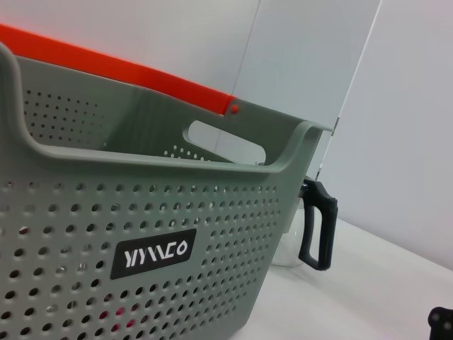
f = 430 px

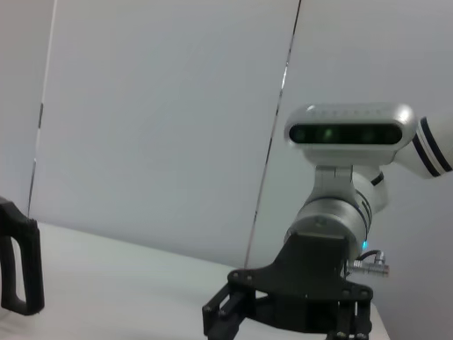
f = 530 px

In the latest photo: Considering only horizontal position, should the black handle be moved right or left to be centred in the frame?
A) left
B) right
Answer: B
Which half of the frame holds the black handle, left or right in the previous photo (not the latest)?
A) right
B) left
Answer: A
